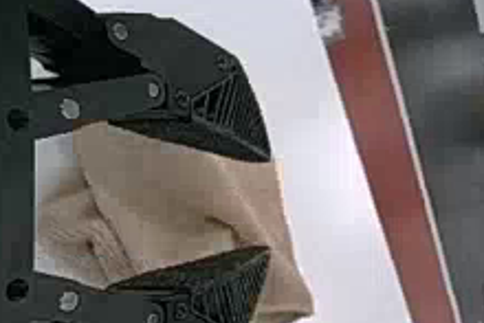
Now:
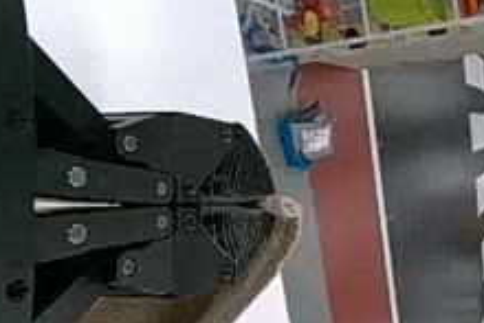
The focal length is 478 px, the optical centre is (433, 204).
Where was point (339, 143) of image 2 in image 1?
[349, 27]
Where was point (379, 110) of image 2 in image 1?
out of view
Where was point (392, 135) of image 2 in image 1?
[398, 19]
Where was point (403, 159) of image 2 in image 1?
[413, 44]
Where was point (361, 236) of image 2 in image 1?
[384, 125]
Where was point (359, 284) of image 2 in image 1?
[390, 173]
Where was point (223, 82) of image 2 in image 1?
out of view
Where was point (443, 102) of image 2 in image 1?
out of view
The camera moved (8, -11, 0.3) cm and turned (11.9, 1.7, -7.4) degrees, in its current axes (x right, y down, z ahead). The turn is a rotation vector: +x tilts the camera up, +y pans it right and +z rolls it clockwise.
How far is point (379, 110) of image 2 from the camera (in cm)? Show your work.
Match in image 1: out of view, so can't triangulate
Depth by eye ~ 330.9 cm
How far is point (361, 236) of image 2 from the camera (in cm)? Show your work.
Match in image 1: (384, 125)
Lens distortion: small
With the camera's turn undone = (384, 125) rotated by (-11.9, -1.7, 7.4) degrees = (374, 218)
Parallax in y = 218 - 236 = -18 px
Pixels from centre = 218 - 204 = 14 px
Depth = (focal length * move down - pixels from centre * move ahead) / parallax = (478 * (-11) - 14 * 0.3) / (-18) = (-5258 - 4.2) / (-18) = -5262.2 / (-18) = 292.3 cm
